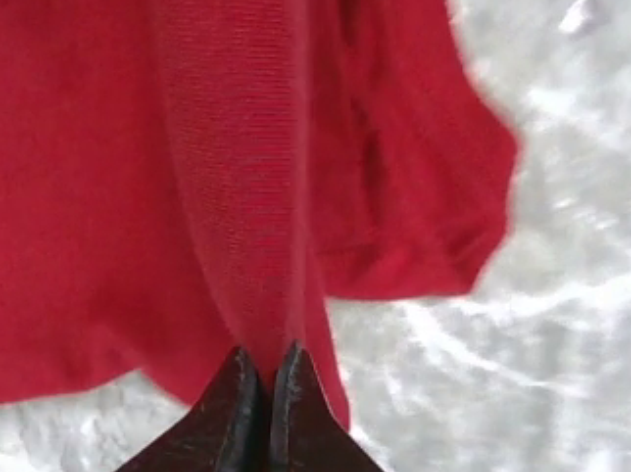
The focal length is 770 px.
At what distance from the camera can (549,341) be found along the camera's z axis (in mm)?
264

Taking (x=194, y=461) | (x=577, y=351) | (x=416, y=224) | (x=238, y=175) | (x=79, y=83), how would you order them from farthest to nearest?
(x=577, y=351) → (x=416, y=224) → (x=79, y=83) → (x=238, y=175) → (x=194, y=461)

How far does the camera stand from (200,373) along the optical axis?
9.33 inches

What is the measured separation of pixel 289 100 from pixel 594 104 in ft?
0.464

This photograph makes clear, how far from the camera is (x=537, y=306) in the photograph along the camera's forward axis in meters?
0.260

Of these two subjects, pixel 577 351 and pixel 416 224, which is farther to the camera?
pixel 577 351

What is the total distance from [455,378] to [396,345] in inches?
0.97

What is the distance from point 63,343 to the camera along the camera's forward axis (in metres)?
0.239

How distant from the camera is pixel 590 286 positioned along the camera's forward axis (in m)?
0.261

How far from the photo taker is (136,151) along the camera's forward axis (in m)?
0.224

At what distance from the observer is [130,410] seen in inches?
9.92

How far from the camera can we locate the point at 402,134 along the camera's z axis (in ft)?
0.768

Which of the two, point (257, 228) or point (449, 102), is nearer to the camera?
point (257, 228)

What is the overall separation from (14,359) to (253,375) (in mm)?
140

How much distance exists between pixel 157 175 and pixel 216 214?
9.1 cm

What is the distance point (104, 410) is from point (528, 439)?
14.8cm

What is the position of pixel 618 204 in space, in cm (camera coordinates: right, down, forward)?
(9.9, -1.0, 25.4)

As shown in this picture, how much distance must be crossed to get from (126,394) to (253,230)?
0.440 ft

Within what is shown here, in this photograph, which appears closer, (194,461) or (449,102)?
(194,461)

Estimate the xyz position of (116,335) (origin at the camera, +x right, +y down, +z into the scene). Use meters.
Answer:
(-0.062, 0.031, 0.237)

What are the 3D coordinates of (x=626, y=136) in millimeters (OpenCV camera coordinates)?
(99, -32, 249)

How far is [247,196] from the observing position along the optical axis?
138mm

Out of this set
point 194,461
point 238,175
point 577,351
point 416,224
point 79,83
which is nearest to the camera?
point 194,461
